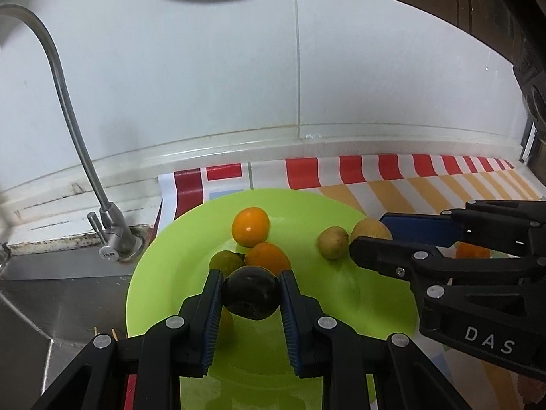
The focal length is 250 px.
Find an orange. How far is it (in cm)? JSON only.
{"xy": [249, 226], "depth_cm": 20.1}
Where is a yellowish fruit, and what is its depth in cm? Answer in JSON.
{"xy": [334, 239], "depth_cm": 18.6}
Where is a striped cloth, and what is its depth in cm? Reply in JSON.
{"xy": [413, 183], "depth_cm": 28.3}
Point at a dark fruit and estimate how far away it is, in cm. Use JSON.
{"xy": [252, 290], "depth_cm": 10.5}
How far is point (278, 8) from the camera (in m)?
0.19
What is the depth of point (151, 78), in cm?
22.3
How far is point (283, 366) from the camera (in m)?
0.13
